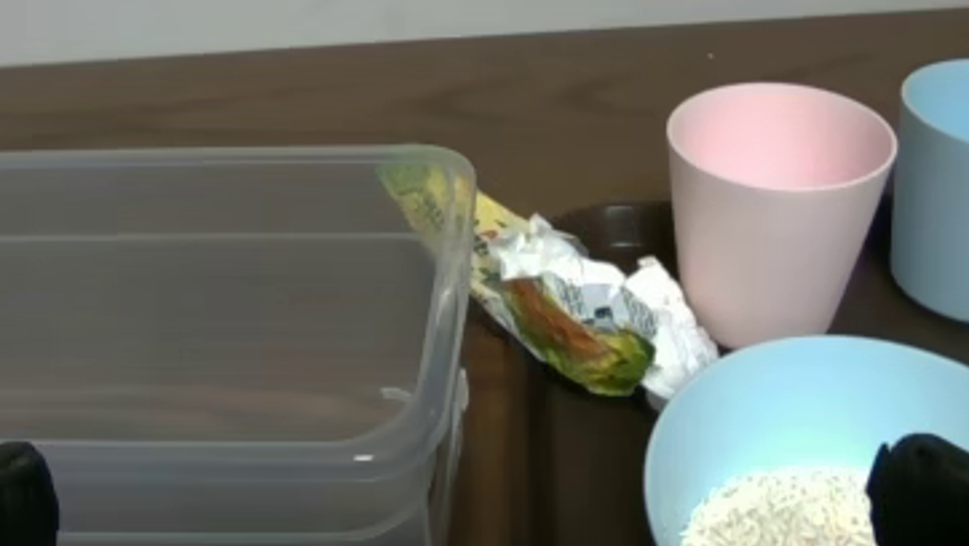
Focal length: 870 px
Operator: Is the bowl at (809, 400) less than 100 millimetres from where the fingers end? Write 1 for yes and 0 for no.
Robot: 0
